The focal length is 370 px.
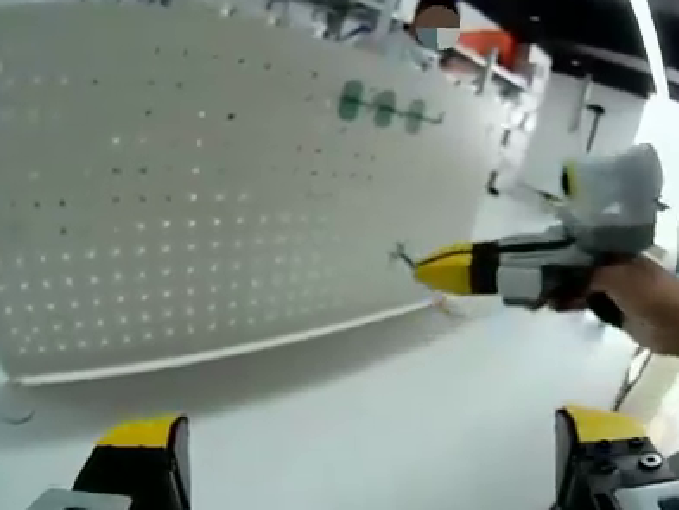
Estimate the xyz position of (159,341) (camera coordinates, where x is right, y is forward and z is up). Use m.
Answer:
(-0.203, 0.371, -0.097)

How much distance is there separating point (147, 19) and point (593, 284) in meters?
0.39

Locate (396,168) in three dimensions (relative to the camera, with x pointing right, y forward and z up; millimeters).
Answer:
(72, 454, 110)

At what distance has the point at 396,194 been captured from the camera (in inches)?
18.74

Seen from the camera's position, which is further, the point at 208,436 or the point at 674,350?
the point at 208,436

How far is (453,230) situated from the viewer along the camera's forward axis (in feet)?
1.95

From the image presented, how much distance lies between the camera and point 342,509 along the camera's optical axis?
27.8 centimetres

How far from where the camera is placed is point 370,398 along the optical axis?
41.9 cm

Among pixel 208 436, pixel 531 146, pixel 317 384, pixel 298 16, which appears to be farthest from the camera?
pixel 531 146

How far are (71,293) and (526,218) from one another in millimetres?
1671

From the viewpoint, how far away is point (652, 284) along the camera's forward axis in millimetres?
178

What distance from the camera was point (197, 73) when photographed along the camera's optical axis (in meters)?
0.27

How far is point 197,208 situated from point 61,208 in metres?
0.14

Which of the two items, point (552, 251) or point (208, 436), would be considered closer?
point (552, 251)

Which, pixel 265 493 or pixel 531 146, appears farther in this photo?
pixel 531 146

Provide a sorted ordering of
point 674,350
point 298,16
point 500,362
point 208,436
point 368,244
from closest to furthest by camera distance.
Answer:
1. point 674,350
2. point 208,436
3. point 368,244
4. point 500,362
5. point 298,16

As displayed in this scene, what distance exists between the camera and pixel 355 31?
9.009 feet

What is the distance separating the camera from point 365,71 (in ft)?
1.18

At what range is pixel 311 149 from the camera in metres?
0.37

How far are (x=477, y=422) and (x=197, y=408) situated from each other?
13.01 inches

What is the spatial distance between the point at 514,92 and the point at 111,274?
473.9 cm

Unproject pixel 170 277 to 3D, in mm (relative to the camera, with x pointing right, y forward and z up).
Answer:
(-173, 347, -23)

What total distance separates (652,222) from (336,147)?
31.3cm
